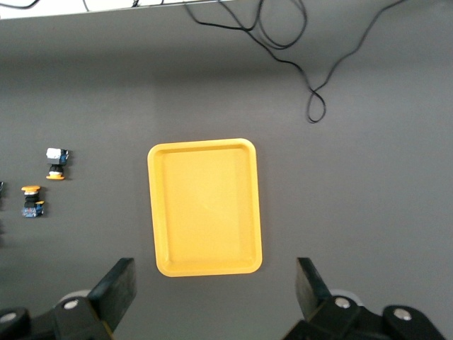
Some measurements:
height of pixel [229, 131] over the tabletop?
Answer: 0.0 inches
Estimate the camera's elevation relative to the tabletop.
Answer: 27.4 inches
